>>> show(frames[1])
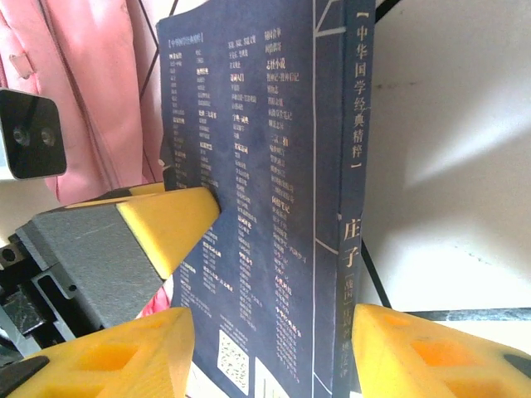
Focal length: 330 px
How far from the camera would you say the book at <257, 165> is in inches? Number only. 4.6
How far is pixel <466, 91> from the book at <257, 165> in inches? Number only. 2.6
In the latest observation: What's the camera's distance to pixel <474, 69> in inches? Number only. 3.4
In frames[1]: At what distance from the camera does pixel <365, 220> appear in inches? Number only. 5.1
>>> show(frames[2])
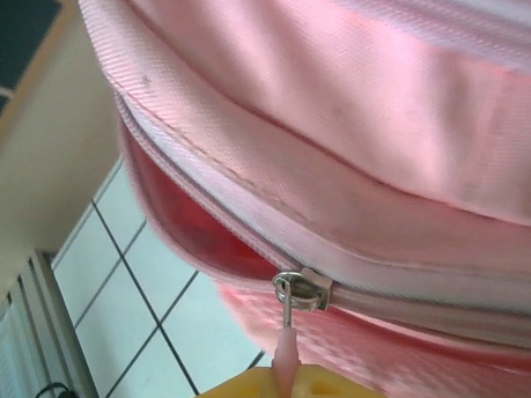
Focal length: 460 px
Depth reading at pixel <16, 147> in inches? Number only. 20.1
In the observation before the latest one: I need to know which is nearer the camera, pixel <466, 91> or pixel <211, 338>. pixel <466, 91>
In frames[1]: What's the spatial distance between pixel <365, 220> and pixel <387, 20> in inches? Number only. 2.8
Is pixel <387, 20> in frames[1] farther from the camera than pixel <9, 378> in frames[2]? no
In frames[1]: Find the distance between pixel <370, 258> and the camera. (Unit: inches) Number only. 5.2
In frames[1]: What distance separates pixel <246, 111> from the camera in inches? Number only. 4.5
